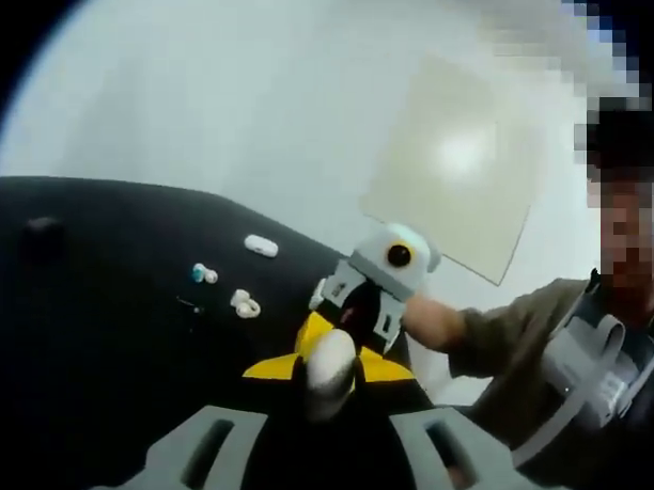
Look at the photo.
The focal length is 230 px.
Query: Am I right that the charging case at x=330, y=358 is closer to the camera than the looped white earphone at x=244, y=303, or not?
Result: yes
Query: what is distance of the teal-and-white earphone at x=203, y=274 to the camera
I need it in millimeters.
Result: 201 millimeters
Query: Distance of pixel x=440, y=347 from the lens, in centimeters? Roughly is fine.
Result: 31 centimeters
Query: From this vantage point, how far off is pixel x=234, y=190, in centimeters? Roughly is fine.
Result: 76 centimeters
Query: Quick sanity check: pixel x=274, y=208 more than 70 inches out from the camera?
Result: no
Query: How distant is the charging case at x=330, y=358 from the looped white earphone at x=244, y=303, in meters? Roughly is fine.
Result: 0.11 meters
